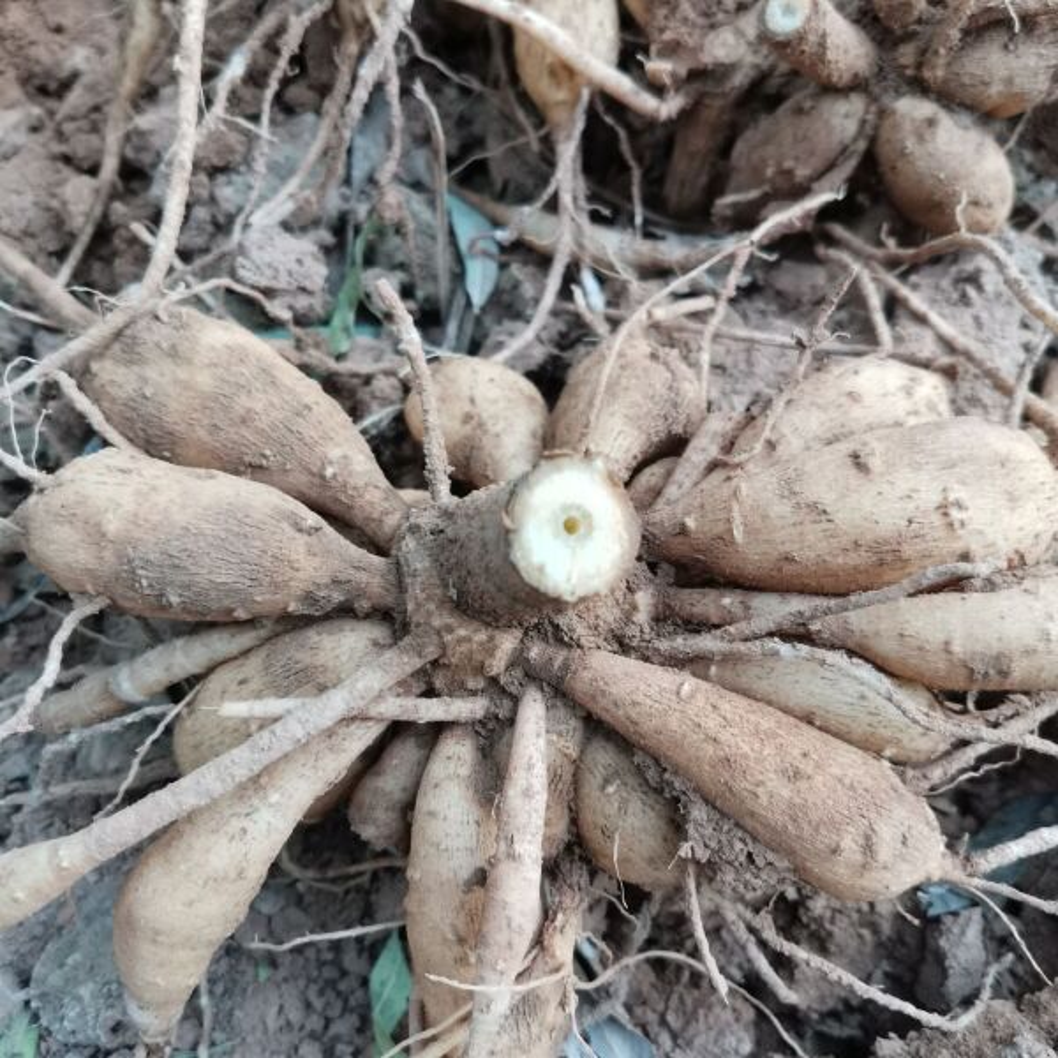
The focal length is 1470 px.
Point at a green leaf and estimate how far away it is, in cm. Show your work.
Pixel: (350, 295)
Endpoints: (335, 355), (372, 217)
Size in the image = sqrt((372 - 335)^2 + (355 - 217)^2) = 143 px
Real size: about 4.0 cm
Distance from the camera = focal length * real size / size in the image = 1470 * 4.0 / 143 = 41.1 cm
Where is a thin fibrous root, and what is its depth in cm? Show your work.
Pixel: (512, 875)
Endpoints: (487, 1055), (540, 688)
Size in the image = sqrt((540 - 487)^2 + (1055 - 688)^2) = 371 px
Real size: about 7.6 cm
Distance from the camera = focal length * real size / size in the image = 1470 * 7.6 / 371 = 30.1 cm
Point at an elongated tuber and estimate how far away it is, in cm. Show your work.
Pixel: (766, 771)
Endpoints: (529, 648), (942, 873)
Size in the image = sqrt((942 - 529)^2 + (873 - 648)^2) = 470 px
Real size: about 9.9 cm
Distance from the camera = focal length * real size / size in the image = 1470 * 9.9 / 470 = 31.0 cm
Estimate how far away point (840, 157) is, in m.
0.41
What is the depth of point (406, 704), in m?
0.33
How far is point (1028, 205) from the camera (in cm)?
44.6
